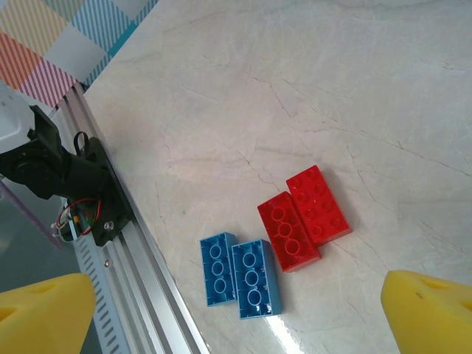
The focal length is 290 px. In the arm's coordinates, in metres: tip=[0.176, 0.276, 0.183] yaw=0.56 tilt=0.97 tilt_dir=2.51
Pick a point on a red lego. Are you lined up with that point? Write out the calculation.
Red lego: at (296, 251)
Going straight down, the gripper lands at: (340, 298)
Offset right in the picture ≈ -0.027 m
Offset up in the picture ≈ 0.037 m
Picture right, in the arm's axes = (cos(yaw), sin(yaw)) = (cos(0.56), sin(0.56)) = (0.847, 0.531)
Picture up, in the arm's axes = (-sin(yaw), cos(yaw)) = (-0.531, 0.847)
Move = offset right × picture right + offset up × picture up = -0.027 × (0.847, 0.531) + 0.037 × (-0.531, 0.847) = (-0.043, 0.017) m
New position = tip + move = (0.176, 0.276) + (-0.043, 0.017) = (0.133, 0.293) m
Length of the move = √((-0.043)² + 0.017²) = 0.046 m
Lined up (within 0.02 m)? 0.046 ≥ 0.02, so no
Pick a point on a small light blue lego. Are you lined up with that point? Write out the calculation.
Small light blue lego: at (254, 267)
Going straight down, the gripper lands at: (340, 298)
Offset right in the picture ≈ -0.067 m
Offset up in the picture ≈ 0.027 m
Picture right, in the arm's axes = (cos(yaw), sin(yaw)) = (cos(0.56), sin(0.56)) = (0.847, 0.531)
Picture up, in the arm's axes = (-sin(yaw), cos(yaw)) = (-0.531, 0.847)
Move = offset right × picture right + offset up × picture up = -0.067 × (0.847, 0.531) + 0.027 × (-0.531, 0.847) = (-0.071, -0.013) m
New position = tip + move = (0.176, 0.276) + (-0.071, -0.013) = (0.105, 0.263) m
Length of the move = √((-0.071)² + (-0.013)²) = 0.072 m
Lined up (within 0.02 m)? 0.072 ≥ 0.02, so no
